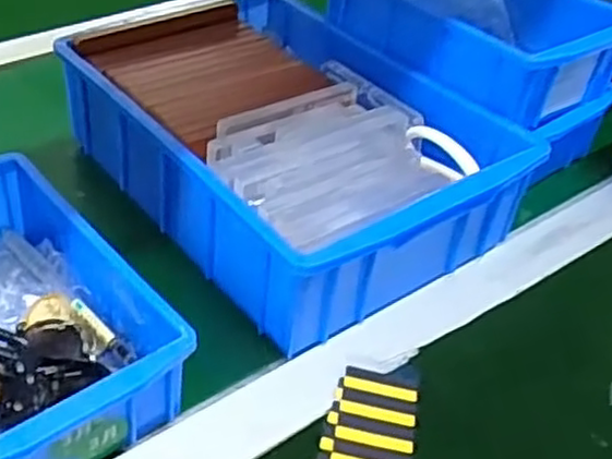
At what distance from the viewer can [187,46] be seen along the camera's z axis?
1.987 ft

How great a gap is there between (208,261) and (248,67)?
0.18 metres

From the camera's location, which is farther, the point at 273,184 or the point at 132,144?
the point at 132,144

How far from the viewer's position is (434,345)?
462mm

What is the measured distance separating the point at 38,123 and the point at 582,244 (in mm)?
414

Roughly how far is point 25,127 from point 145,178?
0.15 meters

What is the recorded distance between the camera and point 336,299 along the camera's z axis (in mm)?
443

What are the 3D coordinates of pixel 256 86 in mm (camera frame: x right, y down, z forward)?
(-38, -108, 585)

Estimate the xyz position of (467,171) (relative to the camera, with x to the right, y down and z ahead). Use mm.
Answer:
(98, -35, 482)

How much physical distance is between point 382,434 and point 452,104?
23.2cm

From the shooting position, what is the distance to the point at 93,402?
1.121 feet

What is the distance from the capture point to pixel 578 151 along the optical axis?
624mm

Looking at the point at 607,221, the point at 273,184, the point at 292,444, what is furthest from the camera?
the point at 607,221

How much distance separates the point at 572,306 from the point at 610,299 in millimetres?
30

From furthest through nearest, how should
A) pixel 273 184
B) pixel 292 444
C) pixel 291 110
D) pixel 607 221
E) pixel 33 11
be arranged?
pixel 33 11
pixel 607 221
pixel 291 110
pixel 273 184
pixel 292 444

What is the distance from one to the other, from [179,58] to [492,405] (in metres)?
0.35

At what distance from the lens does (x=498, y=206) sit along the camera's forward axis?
499 millimetres

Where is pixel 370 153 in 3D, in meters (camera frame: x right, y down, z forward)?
(0.039, -0.047, 0.480)

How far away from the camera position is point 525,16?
0.62 meters

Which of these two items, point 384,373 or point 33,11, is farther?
point 33,11

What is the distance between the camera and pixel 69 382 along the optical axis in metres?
0.38

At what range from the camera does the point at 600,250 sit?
1.759ft

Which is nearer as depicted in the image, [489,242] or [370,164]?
[370,164]
